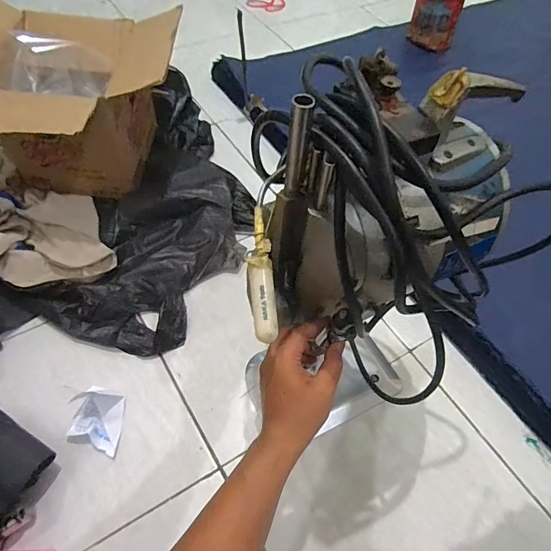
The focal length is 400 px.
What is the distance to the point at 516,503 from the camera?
0.571m

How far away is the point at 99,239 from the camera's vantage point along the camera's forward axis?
0.826m

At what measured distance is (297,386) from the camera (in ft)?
1.222

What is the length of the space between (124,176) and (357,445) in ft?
2.433

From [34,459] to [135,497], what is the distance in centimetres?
15.4

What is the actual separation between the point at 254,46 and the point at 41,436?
1.285 m

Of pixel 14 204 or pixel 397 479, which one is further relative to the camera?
pixel 14 204

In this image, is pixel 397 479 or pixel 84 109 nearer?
pixel 397 479

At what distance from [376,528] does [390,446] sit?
0.128 metres

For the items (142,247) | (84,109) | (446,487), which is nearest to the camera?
(446,487)

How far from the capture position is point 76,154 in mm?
871

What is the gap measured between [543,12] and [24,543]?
2197 mm

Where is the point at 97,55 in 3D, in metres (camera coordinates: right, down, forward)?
(-0.344, -0.416, 0.861)

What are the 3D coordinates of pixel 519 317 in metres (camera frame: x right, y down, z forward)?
(0.501, 0.092, 0.794)

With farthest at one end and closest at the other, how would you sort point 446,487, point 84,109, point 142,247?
point 142,247 → point 84,109 → point 446,487

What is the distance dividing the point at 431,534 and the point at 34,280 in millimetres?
802

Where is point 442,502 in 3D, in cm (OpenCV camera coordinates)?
(26.2, 35.8, 57.0)

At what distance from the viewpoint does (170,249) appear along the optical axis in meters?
0.858

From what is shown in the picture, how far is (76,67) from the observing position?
2.788ft

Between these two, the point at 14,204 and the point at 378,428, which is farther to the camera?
the point at 14,204

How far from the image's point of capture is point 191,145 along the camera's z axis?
1.001 meters

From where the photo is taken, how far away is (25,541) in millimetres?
524

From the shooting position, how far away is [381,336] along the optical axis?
0.750 m
